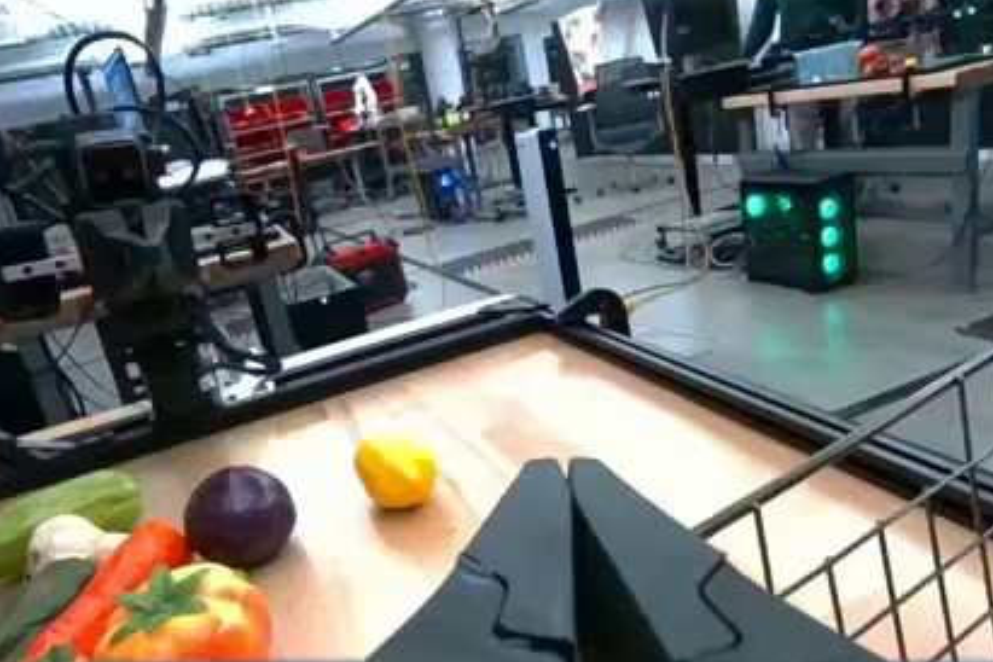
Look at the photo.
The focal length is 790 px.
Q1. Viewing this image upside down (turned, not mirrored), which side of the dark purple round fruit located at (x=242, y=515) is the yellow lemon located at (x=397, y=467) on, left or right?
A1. left

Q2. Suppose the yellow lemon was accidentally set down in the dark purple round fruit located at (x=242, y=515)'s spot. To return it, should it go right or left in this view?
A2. right

